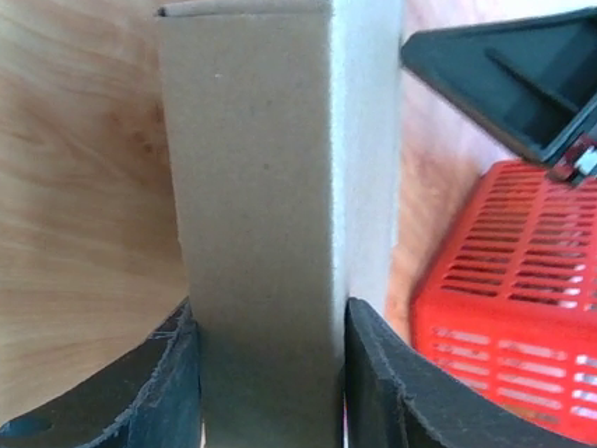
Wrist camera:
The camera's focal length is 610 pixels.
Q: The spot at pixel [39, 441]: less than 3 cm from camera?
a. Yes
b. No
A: b. No
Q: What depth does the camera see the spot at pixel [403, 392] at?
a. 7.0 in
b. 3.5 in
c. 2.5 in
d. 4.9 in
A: b. 3.5 in
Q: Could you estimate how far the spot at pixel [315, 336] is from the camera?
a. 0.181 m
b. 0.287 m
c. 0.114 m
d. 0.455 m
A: c. 0.114 m
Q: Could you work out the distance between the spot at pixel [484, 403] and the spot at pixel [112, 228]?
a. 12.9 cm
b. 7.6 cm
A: a. 12.9 cm
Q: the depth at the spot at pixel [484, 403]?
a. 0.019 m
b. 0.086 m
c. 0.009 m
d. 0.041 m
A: b. 0.086 m
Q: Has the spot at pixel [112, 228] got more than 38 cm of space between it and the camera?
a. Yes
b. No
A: b. No
